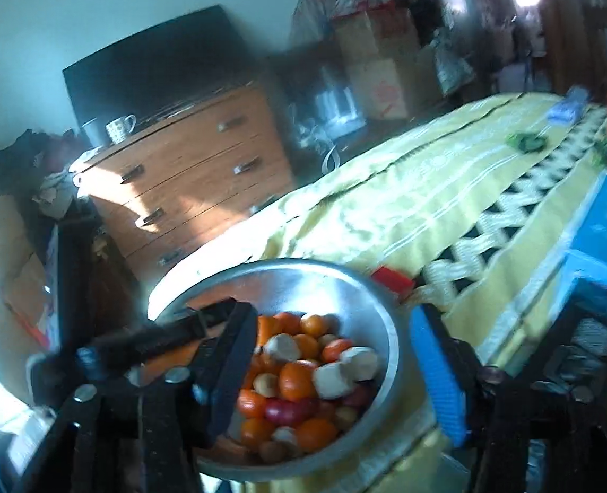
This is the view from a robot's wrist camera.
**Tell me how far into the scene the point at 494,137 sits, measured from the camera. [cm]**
68.9 cm

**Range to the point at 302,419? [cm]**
24.9 cm

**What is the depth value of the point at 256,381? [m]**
0.295 m

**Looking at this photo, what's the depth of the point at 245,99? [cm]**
116.4 cm

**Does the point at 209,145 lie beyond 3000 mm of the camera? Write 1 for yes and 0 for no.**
0

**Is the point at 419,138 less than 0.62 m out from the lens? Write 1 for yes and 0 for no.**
0

